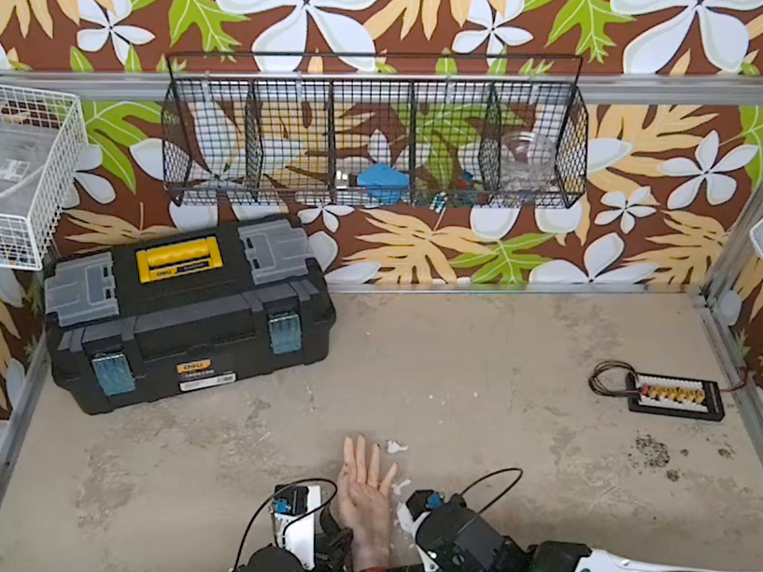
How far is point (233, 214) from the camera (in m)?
1.142
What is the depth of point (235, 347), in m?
1.006
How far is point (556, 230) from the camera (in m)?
1.172
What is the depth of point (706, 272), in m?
1.250
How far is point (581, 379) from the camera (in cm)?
111.2
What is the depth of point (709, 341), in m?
1.190
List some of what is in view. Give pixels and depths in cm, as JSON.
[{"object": "black wire basket", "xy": [294, 131], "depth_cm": 99.2}, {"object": "blue item in black basket", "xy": [386, 185], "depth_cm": 95.8}, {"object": "black power strip with cable", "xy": [676, 397], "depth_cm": 107.0}]
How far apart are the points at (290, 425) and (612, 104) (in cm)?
67.2
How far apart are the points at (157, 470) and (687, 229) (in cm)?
96.3
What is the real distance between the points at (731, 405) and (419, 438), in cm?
50.4
